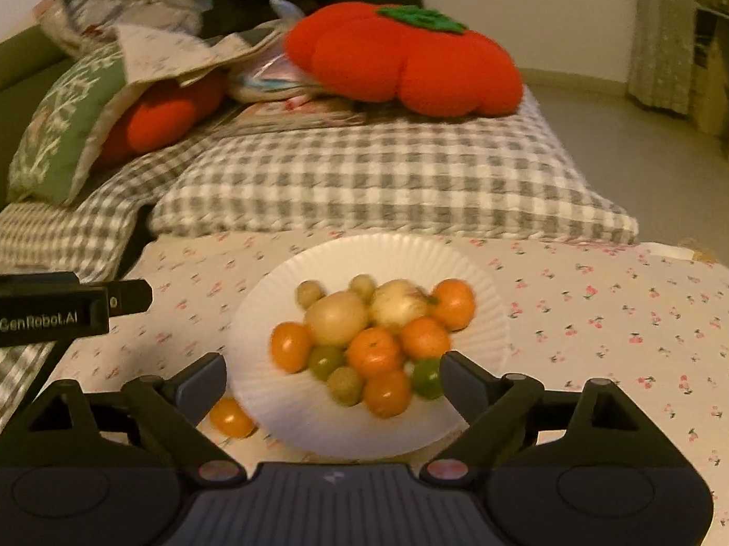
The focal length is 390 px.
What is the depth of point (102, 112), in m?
0.482
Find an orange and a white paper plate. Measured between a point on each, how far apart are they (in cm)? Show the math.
Orange: at (374, 351), depth ~ 26.1 cm
White paper plate: at (293, 408), depth ~ 25.2 cm
Difference in the image plane ~ 6.8 cm
Depth difference = 26.1 - 25.2 = 0.9 cm
Straight-line distance = sqrt(difference in the image plane**2 + depth difference**2) = sqrt(6.8**2 + 0.9**2) = 6.9 cm
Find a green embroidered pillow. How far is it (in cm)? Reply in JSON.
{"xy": [70, 126], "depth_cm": 45.3}
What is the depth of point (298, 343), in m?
0.274
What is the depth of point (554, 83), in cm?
176.3
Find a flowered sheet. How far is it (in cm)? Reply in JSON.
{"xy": [661, 326], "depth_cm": 26.0}
